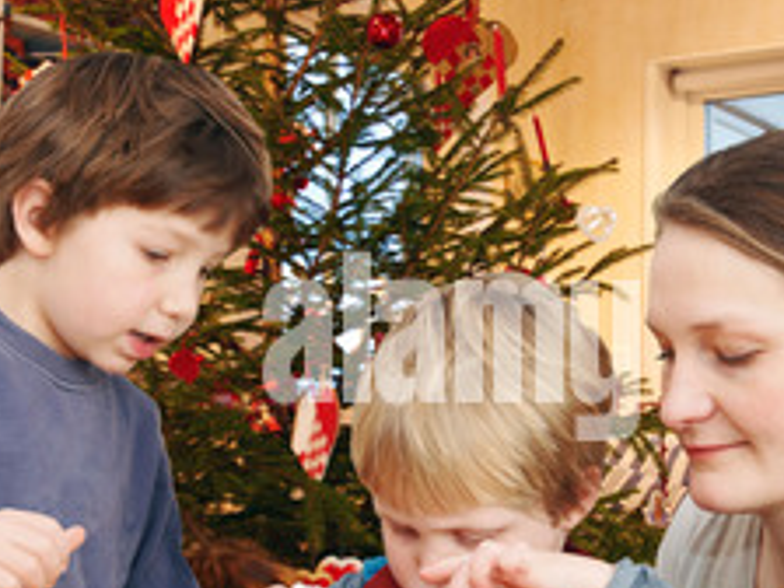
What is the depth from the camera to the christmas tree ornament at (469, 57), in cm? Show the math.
Opposite edges: (445, 14), (497, 98)
Real size across the view ≈ 17.9 cm
Apparent size = sqrt((497 - 445)^2 + (98 - 14)^2) = 99 px
Focal length ≈ 1240 px
Depth = focal length * real size / apparent size = 1240 * 17.9 / 99 = 224.2 cm
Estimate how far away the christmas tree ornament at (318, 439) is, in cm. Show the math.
Opposite edges: (321, 386), (310, 478)
Real size across the view ≈ 14.5 cm
Apparent size = sqrt((321 - 310)^2 + (478 - 386)^2) = 93 px
Depth = focal length * real size / apparent size = 1240 * 14.5 / 93 = 193.3 cm
